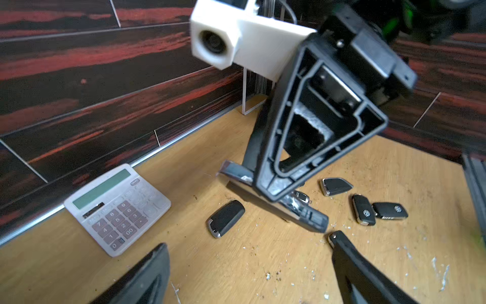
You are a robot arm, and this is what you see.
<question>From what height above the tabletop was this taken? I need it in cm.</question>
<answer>The camera is at 32.2 centimeters.</answer>
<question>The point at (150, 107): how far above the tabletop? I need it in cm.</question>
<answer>It's 9.4 centimeters up.</answer>
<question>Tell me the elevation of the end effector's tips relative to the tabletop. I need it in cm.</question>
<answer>The tips are 22.1 centimeters up.</answer>
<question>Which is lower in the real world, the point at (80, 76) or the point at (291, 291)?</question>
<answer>It's the point at (291, 291).</answer>
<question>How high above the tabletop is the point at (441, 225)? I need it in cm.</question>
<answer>It's 0.0 centimeters up.</answer>
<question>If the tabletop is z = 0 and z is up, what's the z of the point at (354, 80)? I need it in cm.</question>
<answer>Its height is 29.0 centimeters.</answer>
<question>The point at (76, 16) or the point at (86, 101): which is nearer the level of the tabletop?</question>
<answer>It's the point at (86, 101).</answer>
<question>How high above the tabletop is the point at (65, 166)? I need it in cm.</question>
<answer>It's 4.7 centimeters up.</answer>
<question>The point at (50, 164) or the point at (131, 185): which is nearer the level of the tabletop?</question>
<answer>The point at (131, 185) is lower.</answer>
